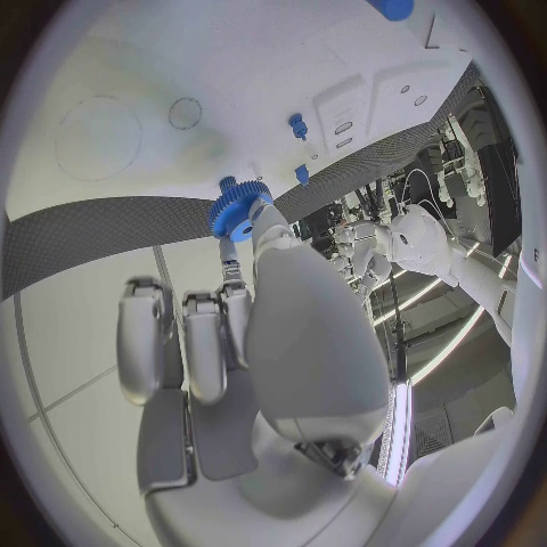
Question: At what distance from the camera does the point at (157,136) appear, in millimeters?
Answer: roughly 78 mm

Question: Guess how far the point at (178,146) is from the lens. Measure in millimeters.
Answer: roughly 97 mm

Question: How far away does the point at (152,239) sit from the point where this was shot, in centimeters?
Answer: roughly 22 cm

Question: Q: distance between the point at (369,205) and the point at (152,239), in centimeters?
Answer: roughly 87 cm

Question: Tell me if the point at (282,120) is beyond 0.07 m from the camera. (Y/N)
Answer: Y

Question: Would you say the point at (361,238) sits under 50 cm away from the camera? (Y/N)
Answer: Y

